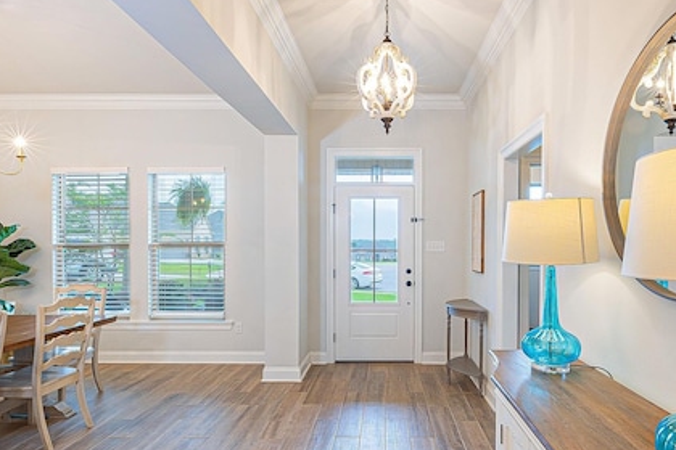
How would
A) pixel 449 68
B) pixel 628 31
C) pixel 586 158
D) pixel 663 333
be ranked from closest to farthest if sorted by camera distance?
pixel 663 333 → pixel 628 31 → pixel 586 158 → pixel 449 68

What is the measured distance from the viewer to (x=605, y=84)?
1.71m

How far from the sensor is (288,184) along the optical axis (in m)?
4.41

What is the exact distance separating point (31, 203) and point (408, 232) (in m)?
4.31

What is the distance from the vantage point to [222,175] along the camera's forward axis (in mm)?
5175

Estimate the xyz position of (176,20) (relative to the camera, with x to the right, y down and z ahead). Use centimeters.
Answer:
(-75, -97, 226)

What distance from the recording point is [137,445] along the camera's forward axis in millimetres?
3042

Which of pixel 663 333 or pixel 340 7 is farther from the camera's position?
pixel 340 7

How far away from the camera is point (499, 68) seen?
3.42 metres

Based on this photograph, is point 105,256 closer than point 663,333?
No

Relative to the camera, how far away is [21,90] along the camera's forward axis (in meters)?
5.28

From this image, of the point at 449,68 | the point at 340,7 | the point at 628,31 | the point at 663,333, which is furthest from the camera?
the point at 449,68

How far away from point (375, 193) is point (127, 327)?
10.6 ft

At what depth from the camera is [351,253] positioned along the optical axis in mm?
4946

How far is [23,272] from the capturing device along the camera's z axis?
200 inches

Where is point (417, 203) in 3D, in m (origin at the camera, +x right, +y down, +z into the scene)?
(0.93, -0.23, 4.88)

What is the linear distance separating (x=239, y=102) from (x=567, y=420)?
10.1 ft

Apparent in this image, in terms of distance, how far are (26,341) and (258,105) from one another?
2.28 m

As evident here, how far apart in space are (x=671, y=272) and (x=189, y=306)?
5109mm

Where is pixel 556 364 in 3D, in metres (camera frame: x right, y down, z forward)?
(0.85, 0.54, 1.56)

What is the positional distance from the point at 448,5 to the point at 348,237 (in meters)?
2.58

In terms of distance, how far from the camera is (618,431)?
42.9 inches

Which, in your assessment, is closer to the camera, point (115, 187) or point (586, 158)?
point (586, 158)
